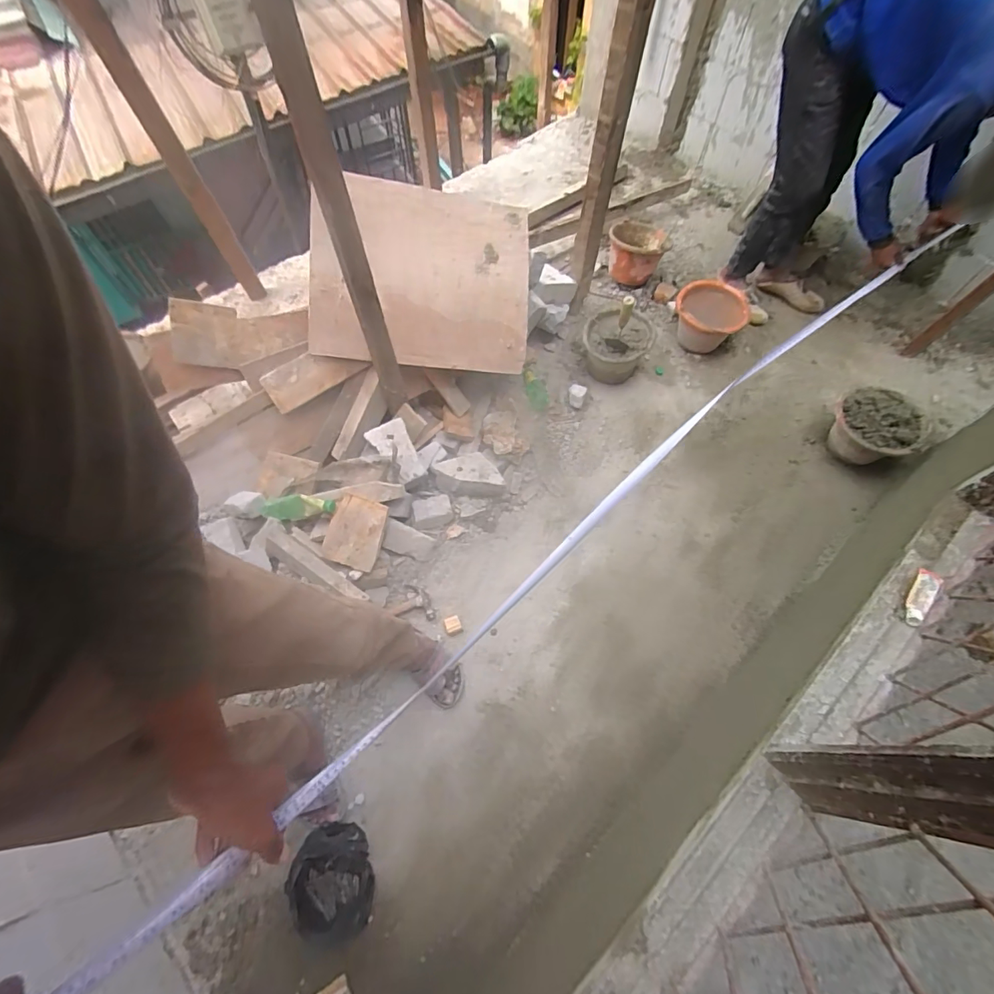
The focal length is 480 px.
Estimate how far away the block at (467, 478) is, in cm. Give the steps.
Edges: (431, 474), (501, 474)
True span ≈ 22.2 cm
Span in pixels = 501 − 431 = 70 px
Distance from the camera = focal length × true span ÷ span in pixels = 480 × 22.2 ÷ 70 = 152.2 cm
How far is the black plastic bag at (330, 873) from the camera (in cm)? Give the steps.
Edges: (330, 822), (330, 941)
True span ≈ 25.5 cm
Span in pixels = 941 − 822 = 119 px
Distance from the camera = focal length × true span ÷ span in pixels = 480 × 25.5 ÷ 119 = 102.9 cm
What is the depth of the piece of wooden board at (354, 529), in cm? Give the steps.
Edges: (367, 498), (344, 566)
True span ≈ 20.0 cm
Span in pixels = √((367 − 344)² + (566 − 498)²) = 72 px
Distance from the camera = focal length × true span ÷ span in pixels = 480 × 20.0 ÷ 72 = 133.3 cm
